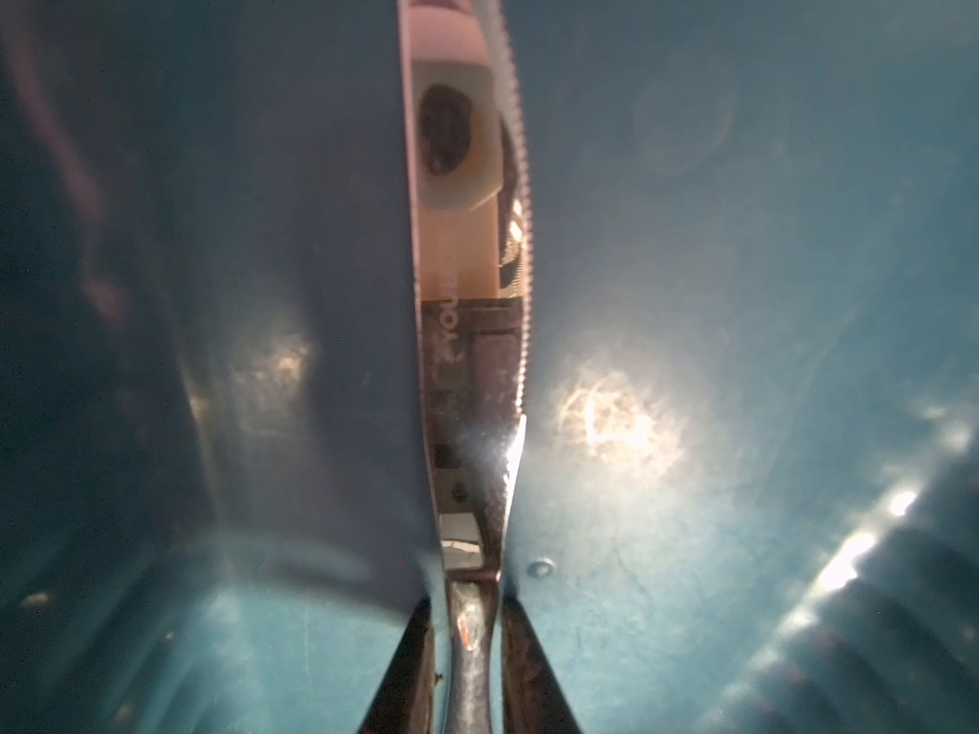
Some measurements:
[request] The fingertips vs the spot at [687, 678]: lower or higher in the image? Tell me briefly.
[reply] In the image, the fingertips appear higher than the spot at [687, 678].
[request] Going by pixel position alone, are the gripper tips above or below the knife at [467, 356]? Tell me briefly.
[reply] The gripper tips appear below the knife at [467, 356] in the camera image.
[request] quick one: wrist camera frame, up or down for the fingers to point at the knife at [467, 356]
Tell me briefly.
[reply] Up from the camera's view.
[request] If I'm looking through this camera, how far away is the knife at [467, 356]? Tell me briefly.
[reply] Looks like 5.8 centimeters.
